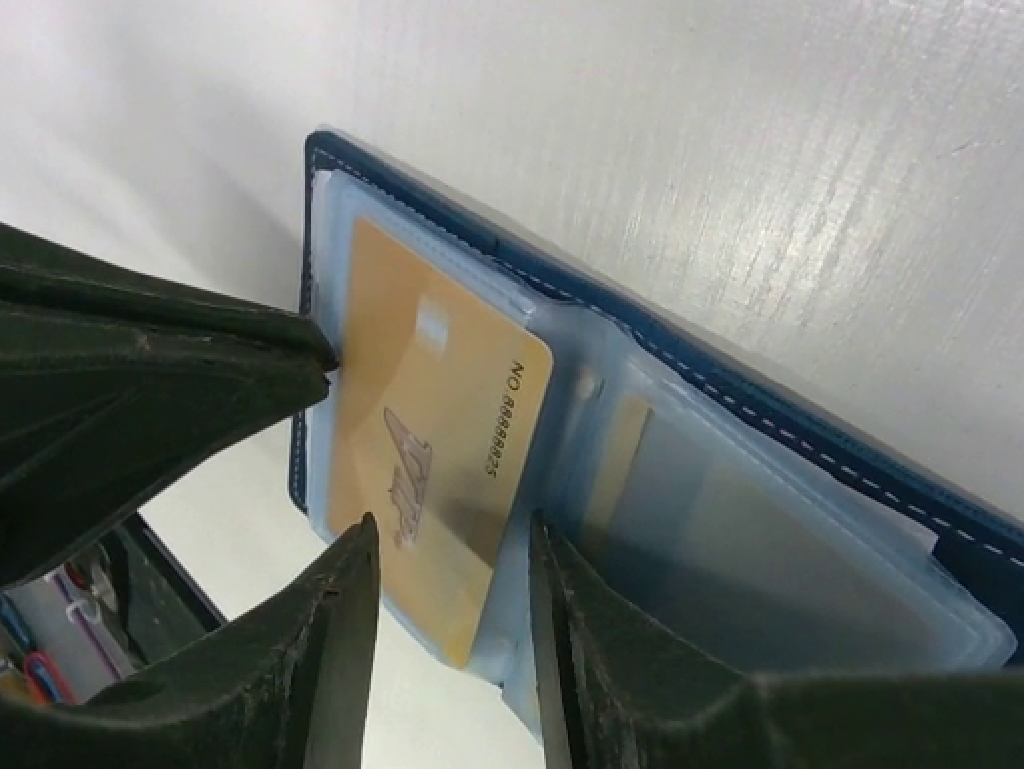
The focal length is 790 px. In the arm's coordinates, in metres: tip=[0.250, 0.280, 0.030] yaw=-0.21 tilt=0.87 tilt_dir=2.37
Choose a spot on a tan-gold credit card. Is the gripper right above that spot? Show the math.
Tan-gold credit card: pixel (443, 379)
Where the gripper would land: (474, 530)
Offset right in the image: about -0.007 m
Offset up in the image: about 0.029 m
Image right, in the arm's axes = (cos(yaw), sin(yaw)) = (cos(-0.21), sin(-0.21)) = (0.978, -0.208)
Image up, in the arm's axes = (-sin(yaw), cos(yaw)) = (0.208, 0.978)
Move = offset right * image right + offset up * image up = -0.007 * (0.978, -0.208) + 0.029 * (0.208, 0.978) = (-0.001, 0.030) m
New position = tip + move = (0.250, 0.280) + (-0.001, 0.030) = (0.249, 0.310) m
Distance to move = sqrt((-0.001)^2 + 0.030^2) = 0.030 m
Lined up (within 0.02 m)? 0.030 >= 0.02, so no
